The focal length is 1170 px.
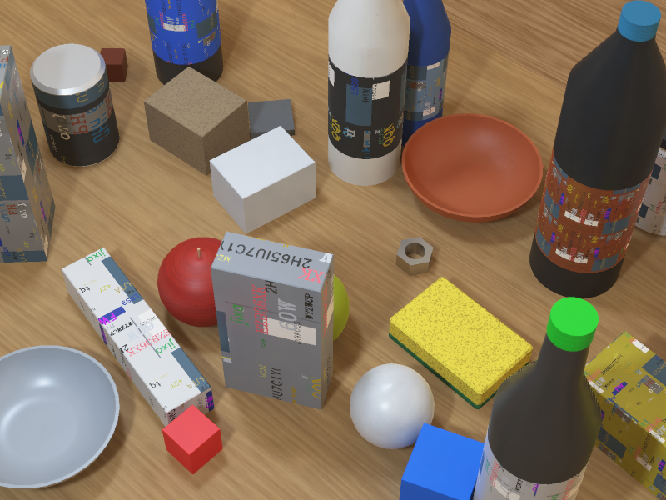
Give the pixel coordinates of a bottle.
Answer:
(602, 158)

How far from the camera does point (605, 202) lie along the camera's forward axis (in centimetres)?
100.5

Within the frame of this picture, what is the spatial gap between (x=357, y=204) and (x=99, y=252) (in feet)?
0.870

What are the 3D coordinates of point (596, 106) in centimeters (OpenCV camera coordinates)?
(21.1, -11.5, 93.5)

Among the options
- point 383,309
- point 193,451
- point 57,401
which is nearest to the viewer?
point 193,451

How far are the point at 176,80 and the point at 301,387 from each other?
15.09 inches

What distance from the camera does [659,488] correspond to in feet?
3.190

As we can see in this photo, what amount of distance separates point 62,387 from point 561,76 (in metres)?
1.831

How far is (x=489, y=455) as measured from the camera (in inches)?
33.48

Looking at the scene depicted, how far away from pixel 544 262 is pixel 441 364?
0.498 feet

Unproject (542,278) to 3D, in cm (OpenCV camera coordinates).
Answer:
(20.1, 2.8, 111.9)

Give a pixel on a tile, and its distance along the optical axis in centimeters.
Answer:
(270, 117), 125.2 centimeters

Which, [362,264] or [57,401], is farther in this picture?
[362,264]

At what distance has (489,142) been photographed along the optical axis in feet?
4.008

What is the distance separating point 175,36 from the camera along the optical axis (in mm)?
1227

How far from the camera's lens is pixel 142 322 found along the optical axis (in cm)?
104.8

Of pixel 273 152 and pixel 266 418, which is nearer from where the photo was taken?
pixel 266 418

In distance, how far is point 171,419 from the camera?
100.2 cm

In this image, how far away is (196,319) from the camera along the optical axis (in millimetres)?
1051
